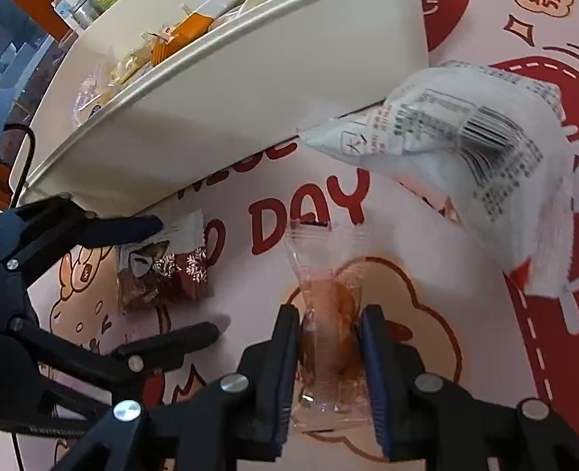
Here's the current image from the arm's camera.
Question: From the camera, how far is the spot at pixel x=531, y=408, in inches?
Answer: 2.3 inches

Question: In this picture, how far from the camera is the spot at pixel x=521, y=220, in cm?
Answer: 8.4 centimeters

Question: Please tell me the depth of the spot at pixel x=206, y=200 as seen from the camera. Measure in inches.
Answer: 8.7 inches

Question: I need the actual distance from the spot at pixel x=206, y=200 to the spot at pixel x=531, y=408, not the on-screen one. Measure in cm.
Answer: 20.4 centimeters

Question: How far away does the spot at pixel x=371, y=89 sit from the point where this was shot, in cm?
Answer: 17.2 centimeters

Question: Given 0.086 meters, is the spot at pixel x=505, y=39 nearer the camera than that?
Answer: Nope

